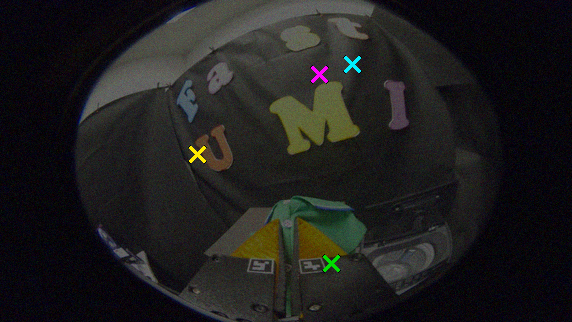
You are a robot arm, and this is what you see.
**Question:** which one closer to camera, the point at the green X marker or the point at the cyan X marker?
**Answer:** The point at the green X marker

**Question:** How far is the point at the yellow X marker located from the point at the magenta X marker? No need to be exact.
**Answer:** 991 mm

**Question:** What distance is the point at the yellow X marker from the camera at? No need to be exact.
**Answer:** 908 mm

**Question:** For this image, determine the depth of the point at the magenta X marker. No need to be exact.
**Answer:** 546 mm

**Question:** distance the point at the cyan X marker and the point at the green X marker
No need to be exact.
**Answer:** 790 mm

